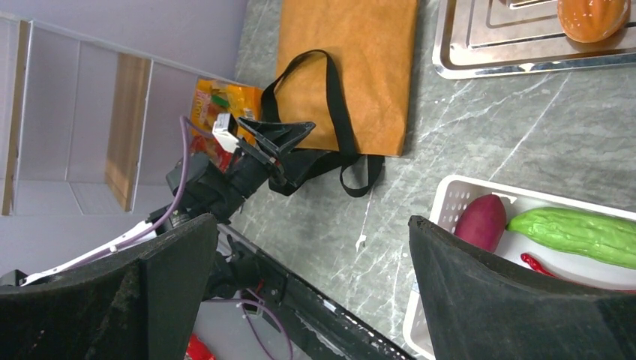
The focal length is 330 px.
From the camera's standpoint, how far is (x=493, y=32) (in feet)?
1.361

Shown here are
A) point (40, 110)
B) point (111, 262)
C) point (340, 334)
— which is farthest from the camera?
point (40, 110)

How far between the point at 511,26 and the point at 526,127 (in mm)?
129

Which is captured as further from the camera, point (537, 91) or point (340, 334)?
point (340, 334)

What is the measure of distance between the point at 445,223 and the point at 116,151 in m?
0.659

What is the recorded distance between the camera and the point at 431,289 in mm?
116

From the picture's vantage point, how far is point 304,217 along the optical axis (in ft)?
2.098

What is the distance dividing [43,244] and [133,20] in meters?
0.523

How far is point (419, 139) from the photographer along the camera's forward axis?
1.573 ft

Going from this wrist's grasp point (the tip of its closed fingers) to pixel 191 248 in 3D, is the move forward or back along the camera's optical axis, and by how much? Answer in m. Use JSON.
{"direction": "back", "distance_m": 0.030}

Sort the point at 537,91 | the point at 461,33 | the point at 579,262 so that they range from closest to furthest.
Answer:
the point at 579,262 → the point at 537,91 → the point at 461,33

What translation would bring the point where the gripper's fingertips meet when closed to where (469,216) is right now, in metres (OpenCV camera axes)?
(0.174, 0.025, 0.224)

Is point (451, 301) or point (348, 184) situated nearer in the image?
point (451, 301)

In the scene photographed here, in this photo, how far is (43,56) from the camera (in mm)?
625

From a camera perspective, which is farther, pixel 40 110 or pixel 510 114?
pixel 40 110

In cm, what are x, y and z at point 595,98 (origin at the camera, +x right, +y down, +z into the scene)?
(28.9, -8.5, 34.2)

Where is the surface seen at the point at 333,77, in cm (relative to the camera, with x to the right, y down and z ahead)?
(1.6, -16.8, 54.2)

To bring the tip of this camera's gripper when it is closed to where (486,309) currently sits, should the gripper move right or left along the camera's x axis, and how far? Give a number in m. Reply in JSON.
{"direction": "right", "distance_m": 0.044}

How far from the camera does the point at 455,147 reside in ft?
1.451

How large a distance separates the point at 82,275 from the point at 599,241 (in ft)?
1.271

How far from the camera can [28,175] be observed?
65.6cm

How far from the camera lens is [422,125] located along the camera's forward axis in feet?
1.568

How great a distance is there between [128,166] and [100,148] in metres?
0.179

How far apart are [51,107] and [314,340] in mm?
697

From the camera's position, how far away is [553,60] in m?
0.369

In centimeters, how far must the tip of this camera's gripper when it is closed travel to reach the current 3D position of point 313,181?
48.0

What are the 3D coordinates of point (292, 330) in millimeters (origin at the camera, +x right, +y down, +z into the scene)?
(-63, 300, 642)
